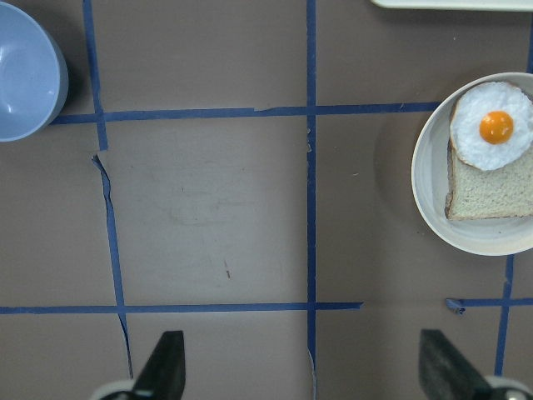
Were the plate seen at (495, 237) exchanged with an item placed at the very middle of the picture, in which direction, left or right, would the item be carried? Right.
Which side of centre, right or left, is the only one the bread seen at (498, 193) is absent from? Left.
